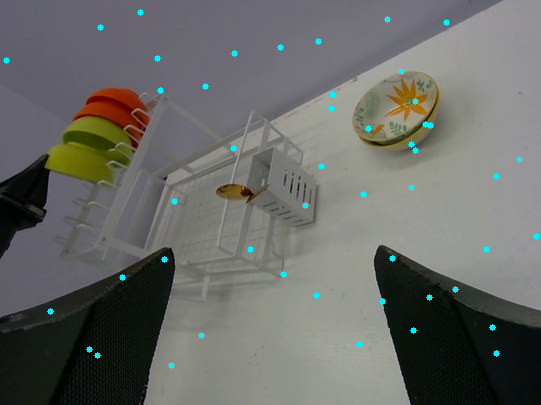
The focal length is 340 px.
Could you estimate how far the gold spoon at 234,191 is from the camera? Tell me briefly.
Approximately 0.445m.

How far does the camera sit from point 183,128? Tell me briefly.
0.893m or so.

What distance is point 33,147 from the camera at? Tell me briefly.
Around 0.842m.

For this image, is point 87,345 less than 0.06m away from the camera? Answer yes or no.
no

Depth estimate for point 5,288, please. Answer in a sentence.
It's roughly 0.734m from the lens.

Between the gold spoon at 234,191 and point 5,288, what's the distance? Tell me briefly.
Around 0.635m.

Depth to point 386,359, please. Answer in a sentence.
Point 386,359 sits about 0.380m away.

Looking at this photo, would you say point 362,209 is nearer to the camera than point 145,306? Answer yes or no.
no

